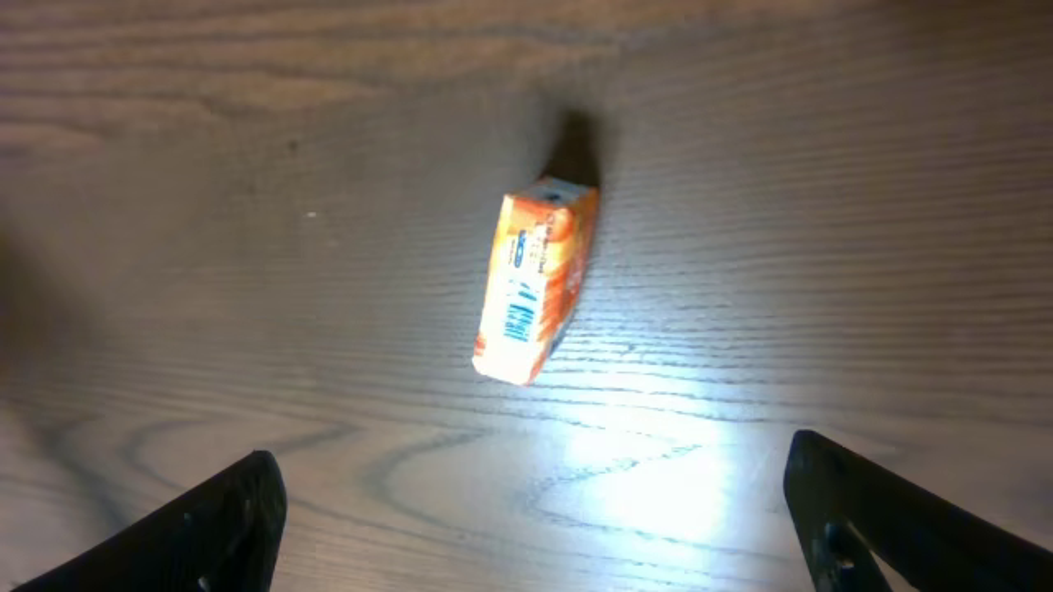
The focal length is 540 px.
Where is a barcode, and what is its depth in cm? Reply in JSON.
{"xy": [524, 298], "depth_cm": 19.7}
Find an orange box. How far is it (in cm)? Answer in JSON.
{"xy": [547, 222], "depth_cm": 18.6}
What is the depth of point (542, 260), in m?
0.190
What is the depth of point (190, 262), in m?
0.307
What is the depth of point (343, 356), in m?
0.299
